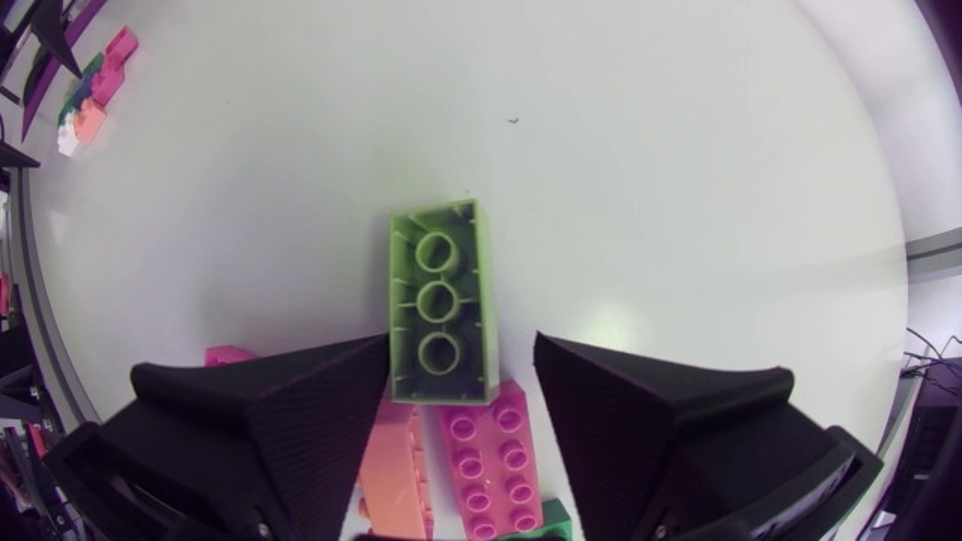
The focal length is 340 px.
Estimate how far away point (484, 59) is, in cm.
15.0
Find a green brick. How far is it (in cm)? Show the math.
Location: (439, 302)
Edges: (440, 207), (444, 405)
Span in the image = sqrt((444 - 440)^2 + (405 - 207)^2) = 198 px
Actual span: about 6.5 cm
Distance from the camera = focal length * actual span / span in the image = 340 * 6.5 / 198 = 11.2 cm
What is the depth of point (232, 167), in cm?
13.7
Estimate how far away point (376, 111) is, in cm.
14.3
